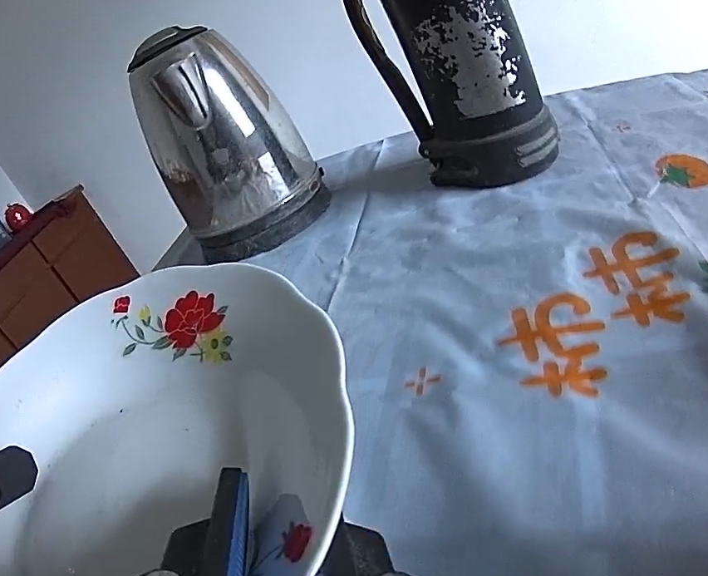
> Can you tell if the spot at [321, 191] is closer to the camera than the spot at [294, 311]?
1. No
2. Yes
1
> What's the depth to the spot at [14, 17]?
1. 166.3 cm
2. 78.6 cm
1
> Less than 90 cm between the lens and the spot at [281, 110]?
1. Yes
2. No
1
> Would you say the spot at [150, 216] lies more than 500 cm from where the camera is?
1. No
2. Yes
1
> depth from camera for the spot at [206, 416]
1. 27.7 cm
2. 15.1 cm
2
